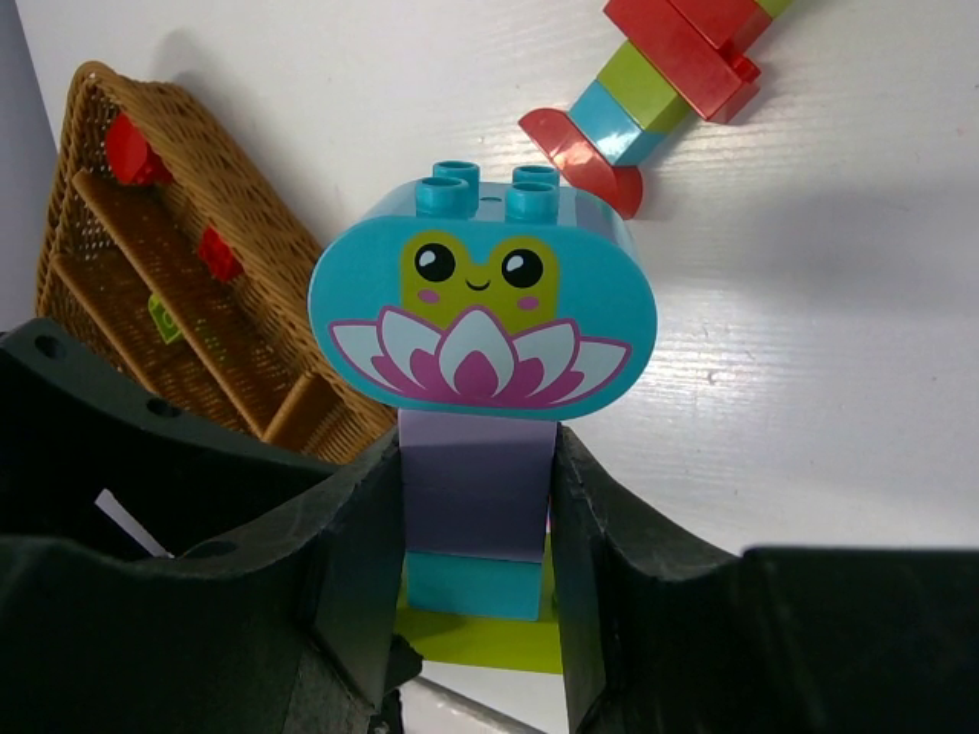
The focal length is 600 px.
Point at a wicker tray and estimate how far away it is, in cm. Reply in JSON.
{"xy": [247, 367], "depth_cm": 42.8}
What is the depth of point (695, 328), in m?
0.286
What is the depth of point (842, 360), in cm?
25.6
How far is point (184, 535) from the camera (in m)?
0.179
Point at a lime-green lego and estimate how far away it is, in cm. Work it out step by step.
Location: (630, 77)
Edges: (611, 58), (675, 126)
Apparent span = √((675 − 611)² + (126 − 58)²) = 93 px
True span ≈ 3.9 cm
Distance from the camera = focal length × true span / apparent span = 600 × 3.9 / 93 = 25.2 cm
